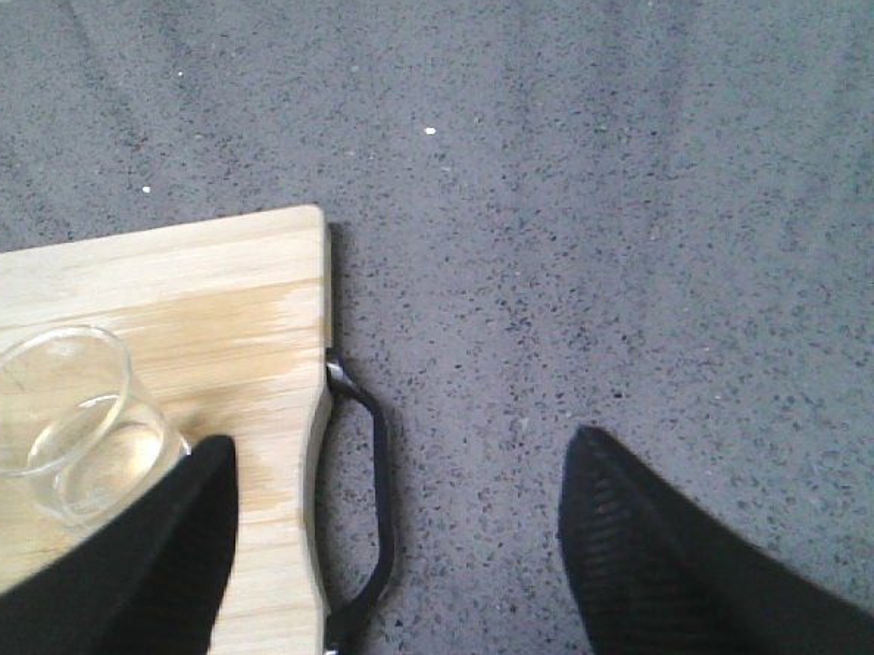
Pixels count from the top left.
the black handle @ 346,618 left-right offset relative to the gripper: Left: 18 mm.
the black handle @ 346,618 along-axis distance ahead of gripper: 65 mm.
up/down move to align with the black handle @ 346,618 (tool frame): Down: 94 mm.
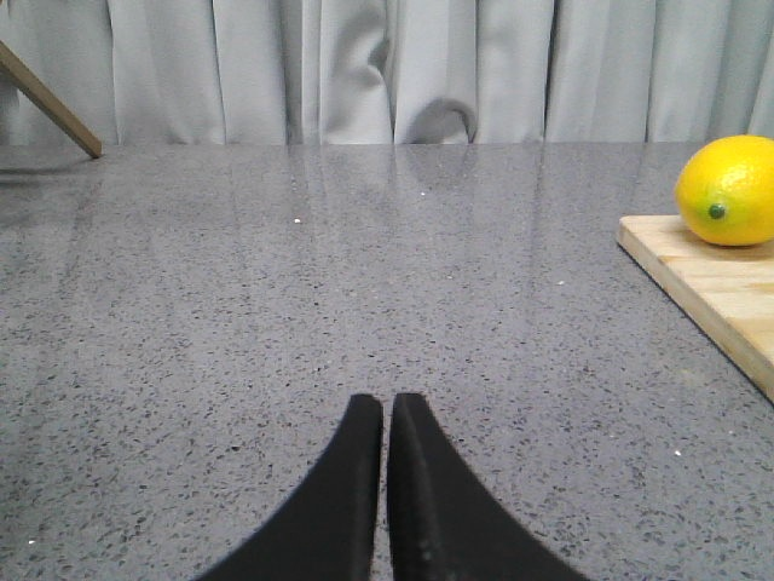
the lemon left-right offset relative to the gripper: Right: 189 mm.
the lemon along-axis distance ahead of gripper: 227 mm.
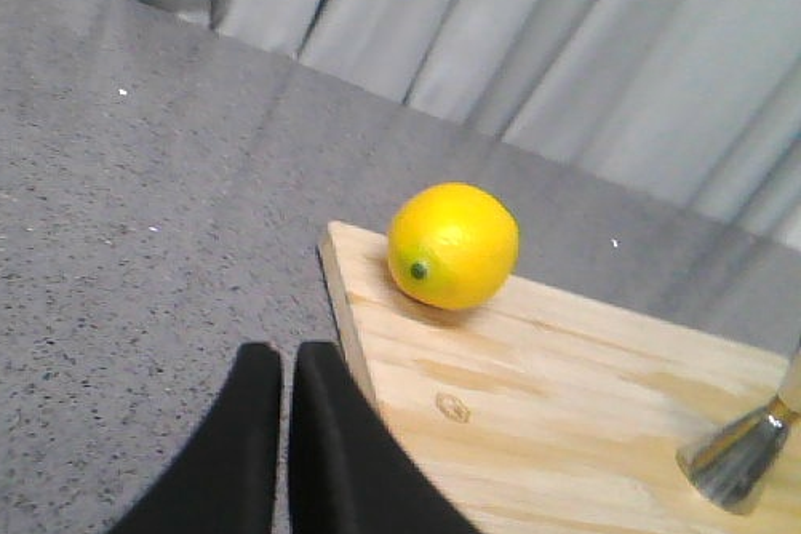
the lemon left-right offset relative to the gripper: Right: 86 mm.
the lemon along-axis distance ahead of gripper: 258 mm.
